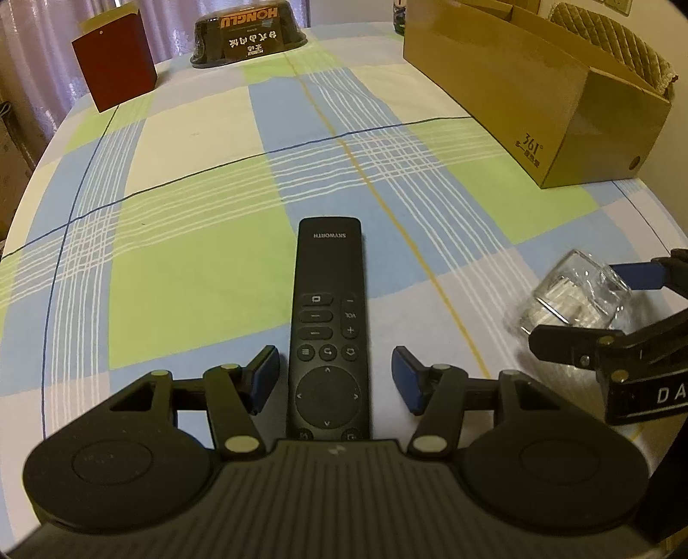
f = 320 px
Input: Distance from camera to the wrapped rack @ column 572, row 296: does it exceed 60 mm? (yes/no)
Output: Yes.
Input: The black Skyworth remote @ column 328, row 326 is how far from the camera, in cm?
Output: About 15.6 cm.
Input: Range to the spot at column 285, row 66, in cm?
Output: About 39.4 cm.
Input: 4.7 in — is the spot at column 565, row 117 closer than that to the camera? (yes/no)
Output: No.
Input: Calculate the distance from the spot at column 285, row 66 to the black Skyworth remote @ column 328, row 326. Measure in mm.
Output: About 413 mm.
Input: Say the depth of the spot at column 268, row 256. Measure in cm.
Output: About 20.7 cm.
